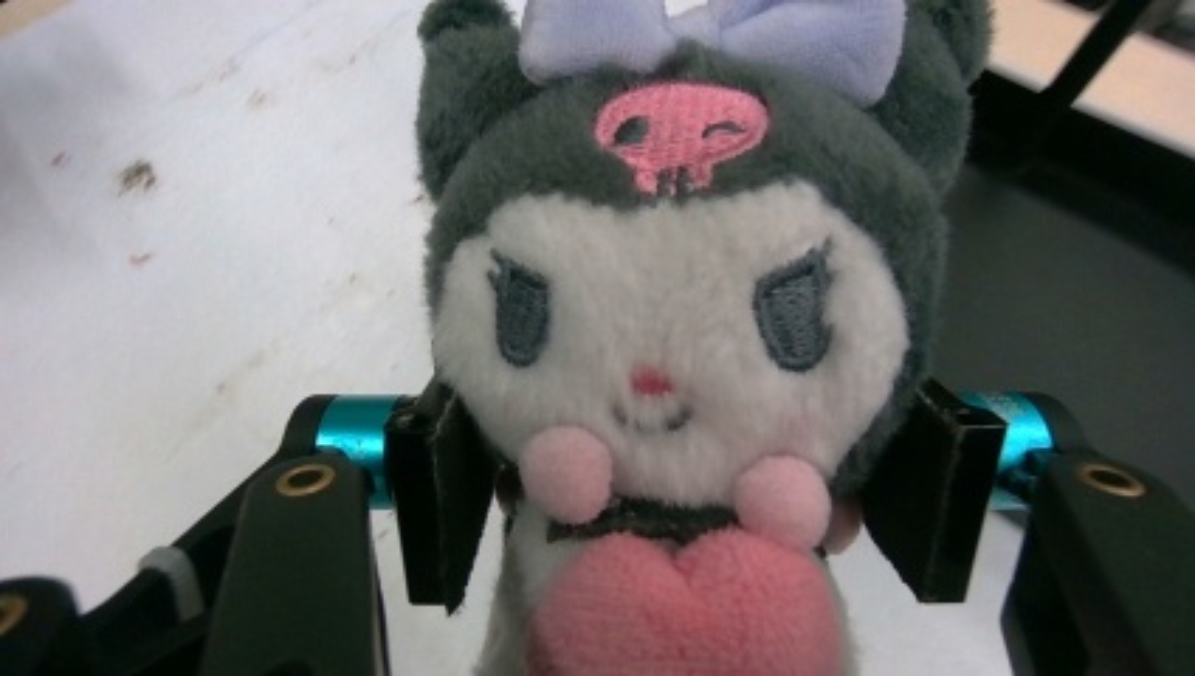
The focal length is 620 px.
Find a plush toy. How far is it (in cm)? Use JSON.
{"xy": [691, 164], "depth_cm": 5.4}
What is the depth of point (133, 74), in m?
0.35
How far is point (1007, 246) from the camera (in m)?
0.25
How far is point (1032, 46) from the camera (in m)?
0.32
